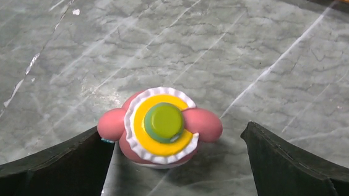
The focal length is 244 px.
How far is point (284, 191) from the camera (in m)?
0.091
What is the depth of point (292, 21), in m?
0.172
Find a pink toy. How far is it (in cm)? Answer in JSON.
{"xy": [161, 127], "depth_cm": 9.6}
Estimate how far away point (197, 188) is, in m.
0.145
